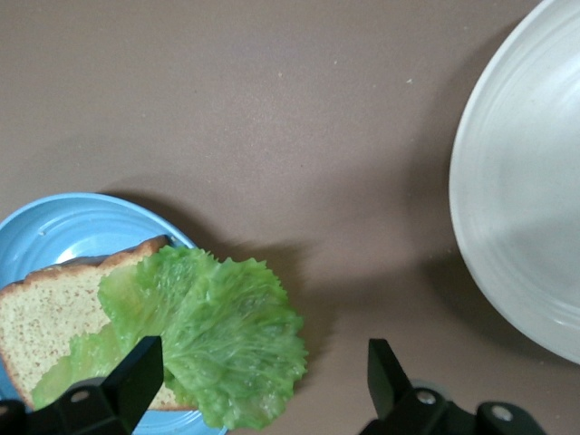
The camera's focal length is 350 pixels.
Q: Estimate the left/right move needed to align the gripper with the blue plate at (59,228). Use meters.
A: That's 0.145 meters to the left.
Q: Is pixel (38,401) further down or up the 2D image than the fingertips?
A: In the 2D image, pixel (38,401) appears further down.
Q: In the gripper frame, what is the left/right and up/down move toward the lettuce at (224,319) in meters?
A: 0.026 meters to the left and 0.001 meters up in the tool frame.
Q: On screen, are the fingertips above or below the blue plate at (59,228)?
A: The fingertips appear below the blue plate at (59,228) in the image.
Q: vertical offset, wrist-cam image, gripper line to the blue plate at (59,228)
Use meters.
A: Jog 0.045 meters up.
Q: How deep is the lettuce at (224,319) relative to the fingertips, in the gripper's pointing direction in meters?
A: 0.029 meters in the pointing direction.
